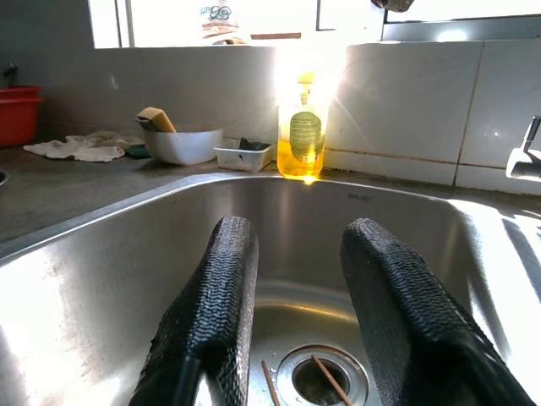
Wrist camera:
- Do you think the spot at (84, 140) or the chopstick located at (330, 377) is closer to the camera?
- the chopstick located at (330, 377)
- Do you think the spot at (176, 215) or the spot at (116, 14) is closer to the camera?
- the spot at (176, 215)
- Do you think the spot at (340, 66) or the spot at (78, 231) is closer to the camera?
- the spot at (78, 231)
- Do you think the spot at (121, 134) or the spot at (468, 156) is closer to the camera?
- the spot at (468, 156)
